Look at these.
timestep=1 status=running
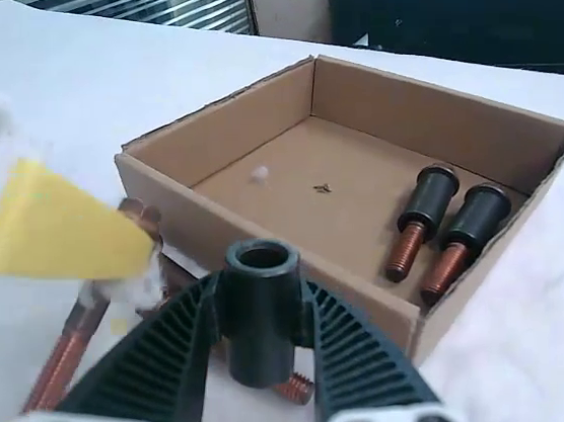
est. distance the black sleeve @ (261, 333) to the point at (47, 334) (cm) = 13.5
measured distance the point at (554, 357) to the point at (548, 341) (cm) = 0.7
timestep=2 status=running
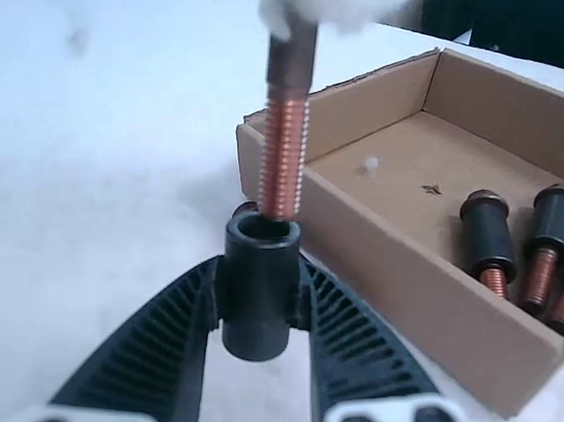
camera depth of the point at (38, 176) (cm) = 28.1
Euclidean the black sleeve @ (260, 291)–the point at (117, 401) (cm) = 4.5
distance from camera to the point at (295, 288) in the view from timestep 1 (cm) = 11.8
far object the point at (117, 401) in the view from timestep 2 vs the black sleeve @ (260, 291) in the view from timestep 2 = black sleeve @ (260, 291) in the view from timestep 2
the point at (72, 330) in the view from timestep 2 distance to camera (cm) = 19.1
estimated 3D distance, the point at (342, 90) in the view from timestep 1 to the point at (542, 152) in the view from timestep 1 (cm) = 13.0
